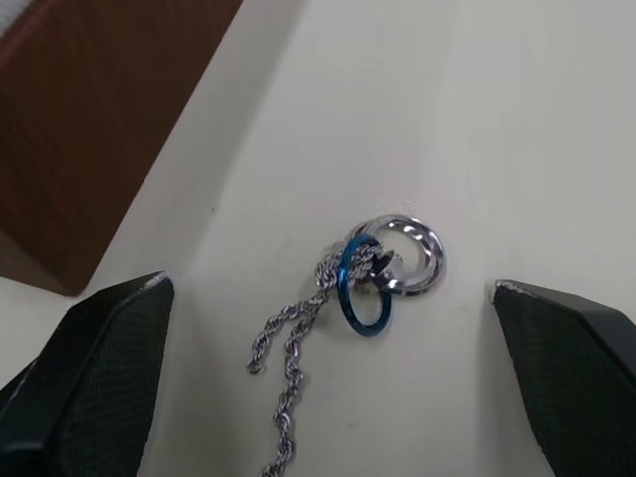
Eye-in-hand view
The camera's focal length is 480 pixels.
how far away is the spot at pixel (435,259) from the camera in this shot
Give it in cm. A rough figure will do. ~11cm
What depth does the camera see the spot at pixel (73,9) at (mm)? ~84mm
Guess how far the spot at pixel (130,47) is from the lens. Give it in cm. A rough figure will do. ~10cm
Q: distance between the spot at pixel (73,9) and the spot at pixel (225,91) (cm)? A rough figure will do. ~6cm
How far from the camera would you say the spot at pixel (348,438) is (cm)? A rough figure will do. ~9cm
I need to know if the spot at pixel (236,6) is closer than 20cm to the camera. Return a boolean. True
